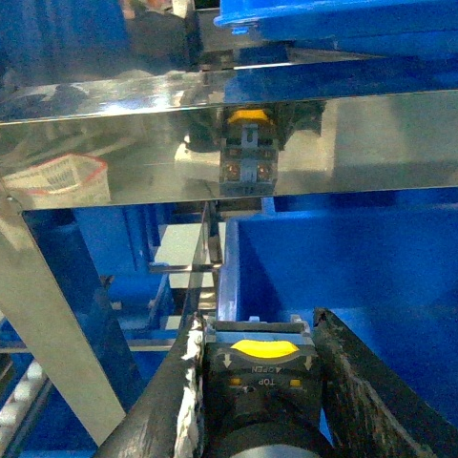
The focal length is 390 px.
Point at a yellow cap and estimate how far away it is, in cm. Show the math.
Position in the image: (261, 352)
Endpoints: (232, 348), (298, 350)
Span in pixels = sqrt((298 - 232)**2 + (350 - 348)**2) = 66 px
True span ~ 1.5 cm
Depth = focal length * true span / span in pixels = 390 * 1.5 / 66 = 8.9 cm
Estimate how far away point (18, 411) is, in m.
0.531
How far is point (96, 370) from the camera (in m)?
0.252
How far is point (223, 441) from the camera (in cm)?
7.3
